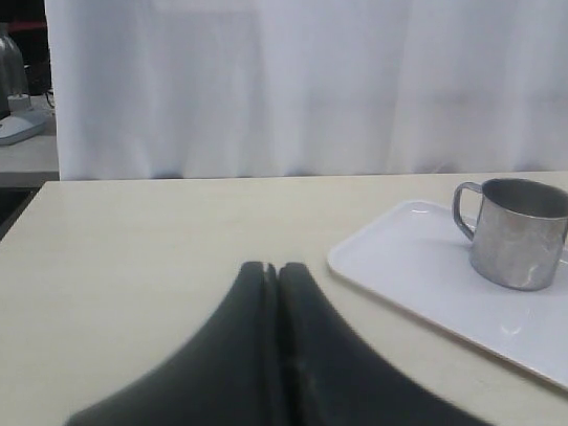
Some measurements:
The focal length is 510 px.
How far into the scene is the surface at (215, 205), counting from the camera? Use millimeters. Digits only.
652

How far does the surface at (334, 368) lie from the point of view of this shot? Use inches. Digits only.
2.9

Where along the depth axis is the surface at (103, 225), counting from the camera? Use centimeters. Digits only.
60.5

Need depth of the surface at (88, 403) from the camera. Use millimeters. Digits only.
378

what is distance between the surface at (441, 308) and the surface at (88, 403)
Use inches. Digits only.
11.8

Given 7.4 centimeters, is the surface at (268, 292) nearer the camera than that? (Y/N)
N

